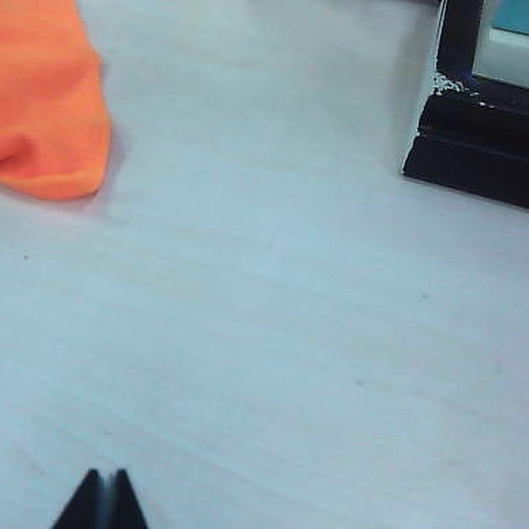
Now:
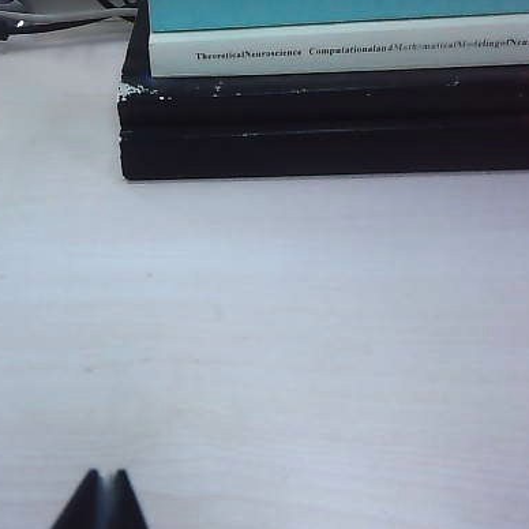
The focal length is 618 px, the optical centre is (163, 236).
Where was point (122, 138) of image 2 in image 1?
[419, 133]
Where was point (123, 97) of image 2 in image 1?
[438, 91]
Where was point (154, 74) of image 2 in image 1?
[476, 72]
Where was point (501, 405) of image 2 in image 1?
out of view
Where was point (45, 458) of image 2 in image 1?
[313, 462]
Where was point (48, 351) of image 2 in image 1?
[316, 346]
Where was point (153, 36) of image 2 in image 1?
[493, 31]
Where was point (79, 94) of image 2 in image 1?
[354, 56]
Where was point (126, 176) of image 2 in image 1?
[405, 171]
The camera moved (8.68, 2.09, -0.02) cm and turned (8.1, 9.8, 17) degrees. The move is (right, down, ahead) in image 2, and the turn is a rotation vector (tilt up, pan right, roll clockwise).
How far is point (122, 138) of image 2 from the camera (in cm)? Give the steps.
Same point in image 1: (419, 133)
Lens distortion: small
Corrected for the turn = (419, 133) rotated by (-8.1, -9.8, -17) degrees = (275, 173)
Parallax in x = 275 - 122 = 153 px
Pixels from centre = 275 - 163 = 112 px
Depth = (focal length · move right - pixels from centre · move ahead) / parallax = (618 · 8.68 - 112 · (-0.02)) / 153 = (5364.24 - (-2.24)) / 153 = 5366.48 / 153 = 35.1 cm
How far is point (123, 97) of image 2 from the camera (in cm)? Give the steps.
Same point in image 1: (438, 91)
Lens distortion: small
Corrected for the turn = (438, 91) rotated by (-8.1, -9.8, -17) degrees = (278, 132)
Parallax in x = 278 - 123 = 155 px
Pixels from centre = 278 - 163 = 115 px
Depth = (focal length · move right - pixels from centre · move ahead) / parallax = (618 · 8.68 - 115 · (-0.02)) / 155 = (5364.24 - (-2.3)) / 155 = 5366.54 / 155 = 34.6 cm
